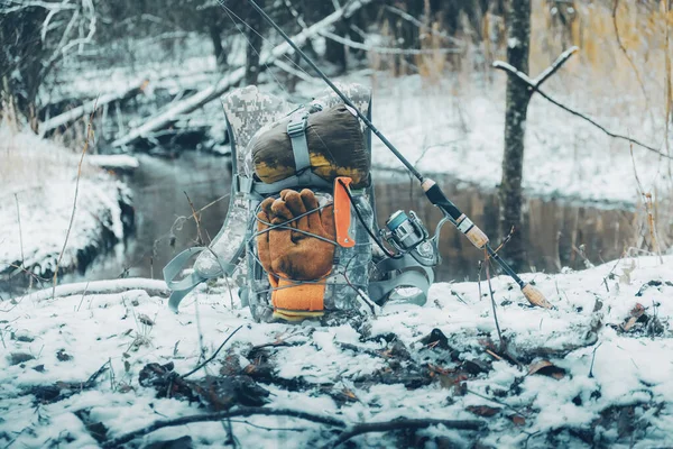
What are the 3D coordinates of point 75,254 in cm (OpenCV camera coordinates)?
(-289, 33, 686)

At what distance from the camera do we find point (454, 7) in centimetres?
1623

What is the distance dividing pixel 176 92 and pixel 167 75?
51cm

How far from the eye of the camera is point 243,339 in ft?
7.65

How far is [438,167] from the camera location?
11.2 meters

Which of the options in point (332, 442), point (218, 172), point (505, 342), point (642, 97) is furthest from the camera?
point (218, 172)

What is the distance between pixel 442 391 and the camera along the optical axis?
6.37 feet

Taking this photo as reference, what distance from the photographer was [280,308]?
2.56 meters

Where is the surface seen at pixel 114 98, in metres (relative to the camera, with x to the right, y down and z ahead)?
(-5.14, -2.93, 14.38)

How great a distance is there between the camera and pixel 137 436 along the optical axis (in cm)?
172

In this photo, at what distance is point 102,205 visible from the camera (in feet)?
26.7

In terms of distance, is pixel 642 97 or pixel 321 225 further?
pixel 642 97

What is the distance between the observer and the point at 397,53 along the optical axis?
50.4 feet

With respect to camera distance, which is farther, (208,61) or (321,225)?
(208,61)

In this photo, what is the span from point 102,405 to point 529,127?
10.9 meters

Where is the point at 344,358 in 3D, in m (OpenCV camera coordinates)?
(0.03, 0.47, 2.17)

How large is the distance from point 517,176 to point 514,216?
0.38 metres

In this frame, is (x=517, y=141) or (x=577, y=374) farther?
(x=517, y=141)

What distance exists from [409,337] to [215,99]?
13704 millimetres

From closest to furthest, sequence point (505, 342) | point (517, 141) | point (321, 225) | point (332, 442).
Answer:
1. point (332, 442)
2. point (505, 342)
3. point (321, 225)
4. point (517, 141)

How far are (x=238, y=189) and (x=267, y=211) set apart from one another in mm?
754

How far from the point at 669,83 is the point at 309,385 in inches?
124

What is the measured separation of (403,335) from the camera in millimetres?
2301
